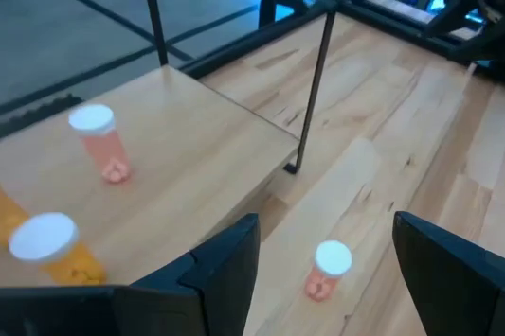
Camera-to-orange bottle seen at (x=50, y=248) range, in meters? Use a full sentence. The orange bottle seen at (x=50, y=248) is at a depth of 0.147 metres.
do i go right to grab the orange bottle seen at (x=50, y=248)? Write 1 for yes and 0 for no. 0
